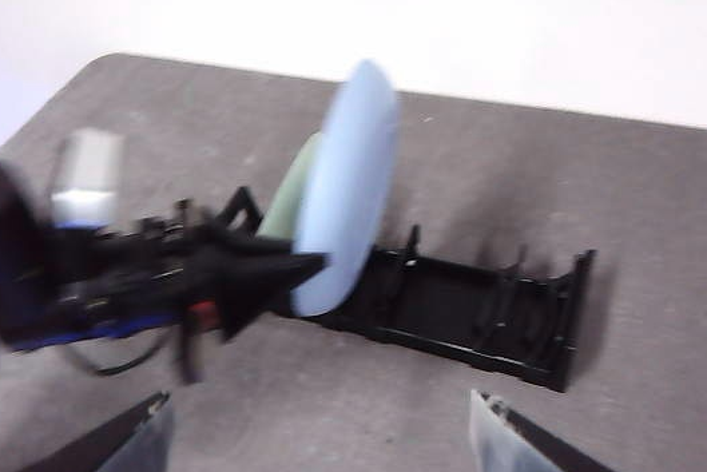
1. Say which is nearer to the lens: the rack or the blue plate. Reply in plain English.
The blue plate sits closer.
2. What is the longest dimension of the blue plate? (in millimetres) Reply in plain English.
About 198 mm.
